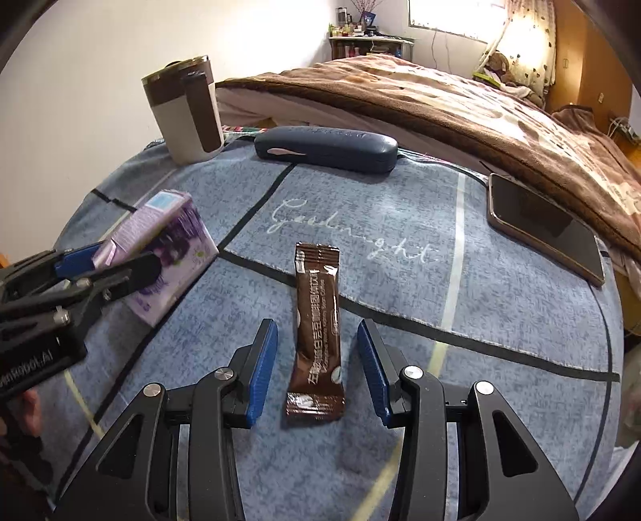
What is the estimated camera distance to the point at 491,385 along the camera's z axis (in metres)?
0.063

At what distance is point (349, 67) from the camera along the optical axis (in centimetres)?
81.5

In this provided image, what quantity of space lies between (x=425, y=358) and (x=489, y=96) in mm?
1425

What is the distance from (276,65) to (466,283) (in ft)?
6.297

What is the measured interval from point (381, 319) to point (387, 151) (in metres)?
0.147

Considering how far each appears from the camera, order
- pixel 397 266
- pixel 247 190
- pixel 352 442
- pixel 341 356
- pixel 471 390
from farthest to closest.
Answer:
1. pixel 247 190
2. pixel 397 266
3. pixel 341 356
4. pixel 352 442
5. pixel 471 390

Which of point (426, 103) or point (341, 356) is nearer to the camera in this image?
point (341, 356)

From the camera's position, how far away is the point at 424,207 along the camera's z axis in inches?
6.91

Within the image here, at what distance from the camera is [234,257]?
0.161 m

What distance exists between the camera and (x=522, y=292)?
121mm

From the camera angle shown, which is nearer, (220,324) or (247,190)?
(220,324)

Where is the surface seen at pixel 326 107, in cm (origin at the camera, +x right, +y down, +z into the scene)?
(2.7, -35.1, 46.8)

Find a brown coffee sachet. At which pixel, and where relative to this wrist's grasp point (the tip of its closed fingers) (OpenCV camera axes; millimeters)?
(319, 333), offset (1, -4, -13)

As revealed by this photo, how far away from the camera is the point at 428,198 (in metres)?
0.181

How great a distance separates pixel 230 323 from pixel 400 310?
0.310ft

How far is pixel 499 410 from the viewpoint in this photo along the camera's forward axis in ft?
0.168

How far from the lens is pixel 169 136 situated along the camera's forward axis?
22.7cm

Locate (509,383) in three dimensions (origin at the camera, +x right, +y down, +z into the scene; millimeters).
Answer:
(105, 63, 90)
